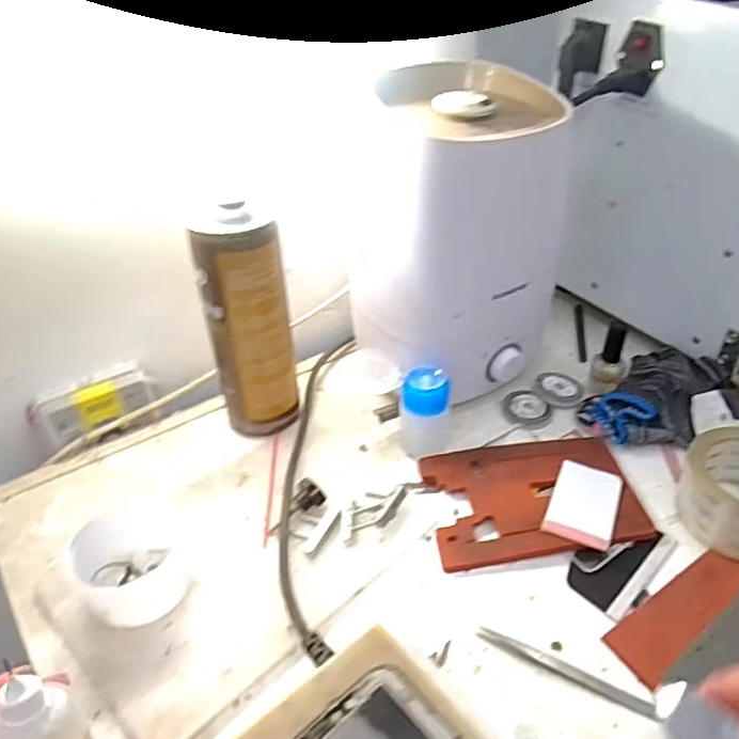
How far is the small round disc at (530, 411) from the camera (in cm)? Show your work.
Opposite edges: (502, 408), (553, 408)
Physical size ≈ 4.9 cm
Size in the image = 553 - 502 = 51 px
Focal length ≈ 610 px
Distance from the camera = focal length × physical size / size in the image = 610 × 4.9 / 51 = 58.6 cm
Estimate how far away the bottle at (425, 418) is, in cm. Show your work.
Opposite edges: (424, 366), (424, 457)
Physical size ≈ 7.8 cm
Size in the image = 457 - 366 = 91 px
Distance from the camera = focal length × physical size / size in the image = 610 × 7.8 / 91 = 52.3 cm
